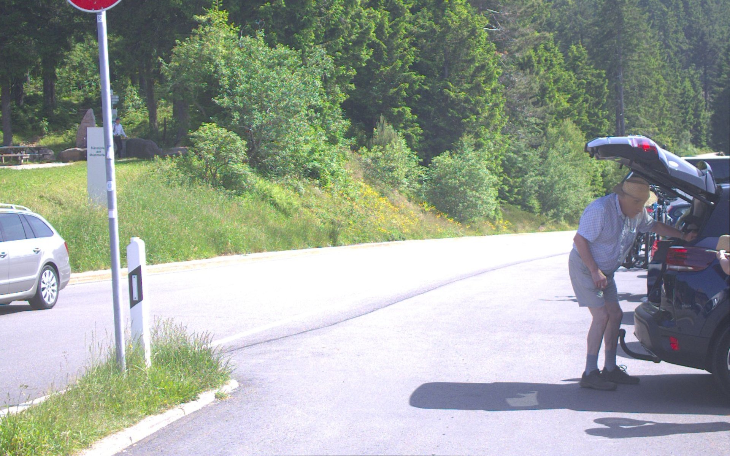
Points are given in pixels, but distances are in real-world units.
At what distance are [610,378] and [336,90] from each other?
50.5m

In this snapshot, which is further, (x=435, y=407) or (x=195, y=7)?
(x=195, y=7)

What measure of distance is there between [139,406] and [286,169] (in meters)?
46.0

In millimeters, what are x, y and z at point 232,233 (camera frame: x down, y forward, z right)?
(301, 40971, -4094)

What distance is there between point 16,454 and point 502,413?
368cm

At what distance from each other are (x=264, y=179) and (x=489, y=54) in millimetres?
35026

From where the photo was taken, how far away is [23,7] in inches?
2658

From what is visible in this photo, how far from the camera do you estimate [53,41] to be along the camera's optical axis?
67.1 meters

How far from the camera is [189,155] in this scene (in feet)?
181

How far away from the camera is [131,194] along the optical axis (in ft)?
125

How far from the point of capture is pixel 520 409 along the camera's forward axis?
368 inches

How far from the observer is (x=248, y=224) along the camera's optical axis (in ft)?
141

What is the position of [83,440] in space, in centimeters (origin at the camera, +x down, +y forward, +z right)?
(123, 745, -160)

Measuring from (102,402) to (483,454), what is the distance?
8.31ft

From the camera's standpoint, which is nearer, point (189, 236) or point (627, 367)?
point (627, 367)

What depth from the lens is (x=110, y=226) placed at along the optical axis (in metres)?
33.5

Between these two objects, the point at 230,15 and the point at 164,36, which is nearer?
the point at 230,15

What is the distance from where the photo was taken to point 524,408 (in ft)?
30.8

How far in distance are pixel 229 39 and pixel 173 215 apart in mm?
13330

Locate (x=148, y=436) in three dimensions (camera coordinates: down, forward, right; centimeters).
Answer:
(130, 800, -131)

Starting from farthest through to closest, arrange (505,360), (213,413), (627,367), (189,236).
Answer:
(189,236), (505,360), (627,367), (213,413)

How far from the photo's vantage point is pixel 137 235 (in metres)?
34.8

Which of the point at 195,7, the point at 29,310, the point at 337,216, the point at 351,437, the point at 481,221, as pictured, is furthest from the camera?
the point at 481,221
